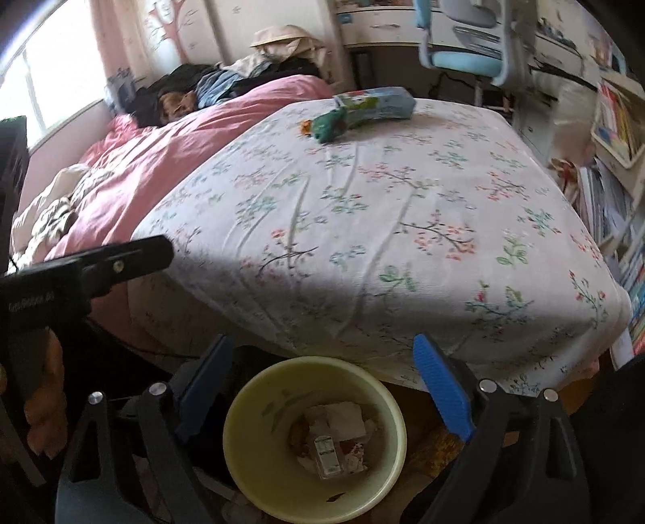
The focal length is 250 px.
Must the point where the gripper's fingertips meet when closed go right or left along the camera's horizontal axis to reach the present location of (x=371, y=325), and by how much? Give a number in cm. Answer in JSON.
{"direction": "right", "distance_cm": 3.3}

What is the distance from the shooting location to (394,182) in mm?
206

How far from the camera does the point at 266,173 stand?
0.265 m

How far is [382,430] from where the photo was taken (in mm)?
363

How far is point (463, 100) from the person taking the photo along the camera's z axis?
3.447 ft

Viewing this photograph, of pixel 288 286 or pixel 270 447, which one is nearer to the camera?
pixel 288 286

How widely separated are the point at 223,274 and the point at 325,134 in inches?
8.74

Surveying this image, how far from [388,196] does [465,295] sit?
10.5 cm

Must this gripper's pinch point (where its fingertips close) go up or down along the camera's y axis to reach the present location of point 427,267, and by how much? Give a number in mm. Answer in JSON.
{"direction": "up", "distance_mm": 39}

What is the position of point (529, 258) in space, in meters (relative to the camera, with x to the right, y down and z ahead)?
(0.138, -0.008, 0.122)

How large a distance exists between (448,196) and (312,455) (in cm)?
45.0

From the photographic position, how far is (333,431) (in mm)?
391

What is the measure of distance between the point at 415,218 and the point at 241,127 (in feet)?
1.382

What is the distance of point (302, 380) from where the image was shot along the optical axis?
32.7cm

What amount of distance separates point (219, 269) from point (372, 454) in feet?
1.338

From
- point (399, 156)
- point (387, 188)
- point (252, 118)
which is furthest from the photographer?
point (252, 118)

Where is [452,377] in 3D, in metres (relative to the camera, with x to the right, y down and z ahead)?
(0.047, 0.038, 0.074)

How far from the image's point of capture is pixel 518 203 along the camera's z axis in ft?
0.525

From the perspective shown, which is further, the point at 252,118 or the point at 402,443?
the point at 252,118

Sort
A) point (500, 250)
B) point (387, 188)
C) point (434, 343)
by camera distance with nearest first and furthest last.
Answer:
point (434, 343), point (500, 250), point (387, 188)

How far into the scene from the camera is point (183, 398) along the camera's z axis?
65mm

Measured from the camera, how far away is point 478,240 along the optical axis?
0.142 m

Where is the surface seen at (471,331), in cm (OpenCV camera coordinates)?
(9.5, 3.9, 13.5)

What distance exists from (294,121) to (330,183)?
0.881 feet

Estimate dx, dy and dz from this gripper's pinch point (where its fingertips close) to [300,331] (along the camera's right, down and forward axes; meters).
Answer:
(-0.022, 0.022, 0.105)

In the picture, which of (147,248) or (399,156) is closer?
(147,248)

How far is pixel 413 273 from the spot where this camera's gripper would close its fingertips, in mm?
63
